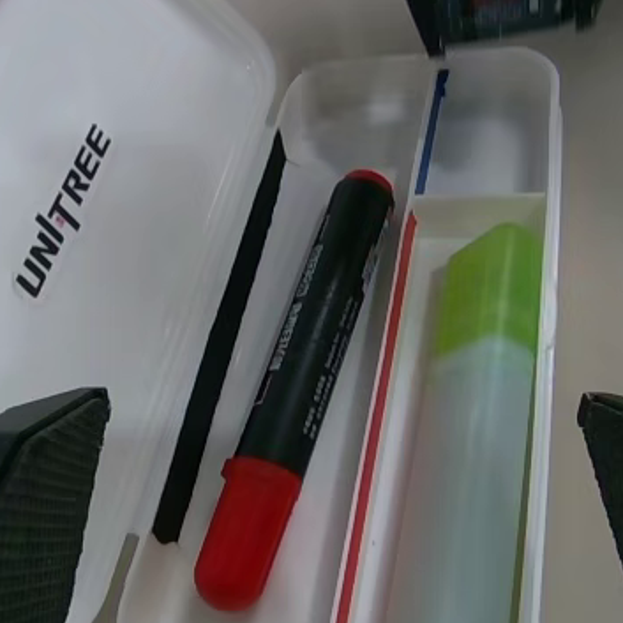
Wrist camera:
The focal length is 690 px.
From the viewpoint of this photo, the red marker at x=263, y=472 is 14 centimetres away.
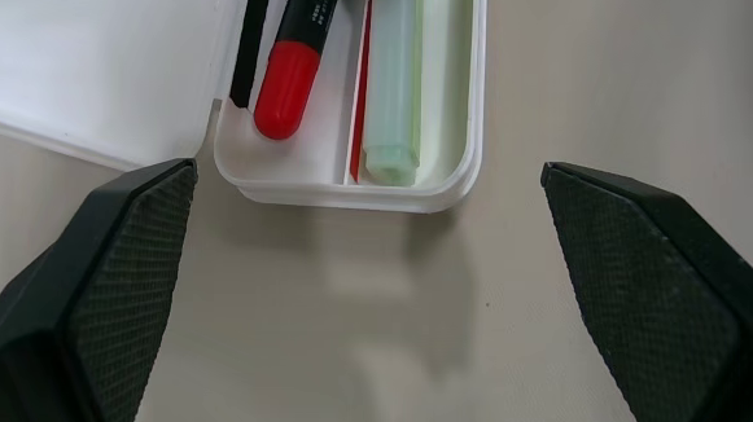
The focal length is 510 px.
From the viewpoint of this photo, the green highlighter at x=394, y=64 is 15 centimetres away.
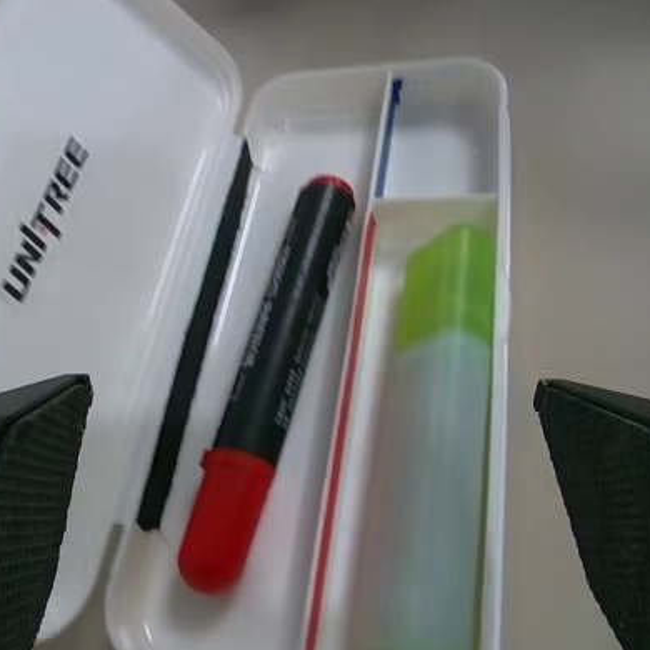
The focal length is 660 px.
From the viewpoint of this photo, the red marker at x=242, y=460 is 15 centimetres away.
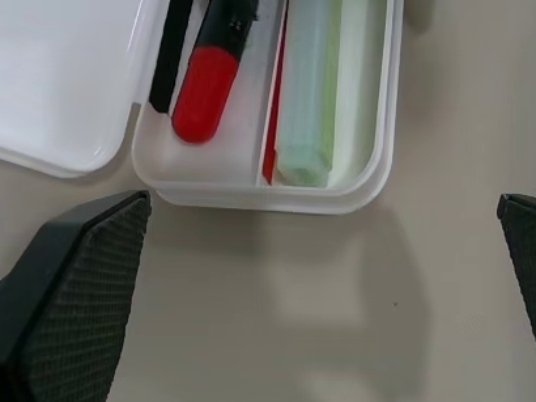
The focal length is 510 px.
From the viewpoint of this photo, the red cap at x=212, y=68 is 16 centimetres away.
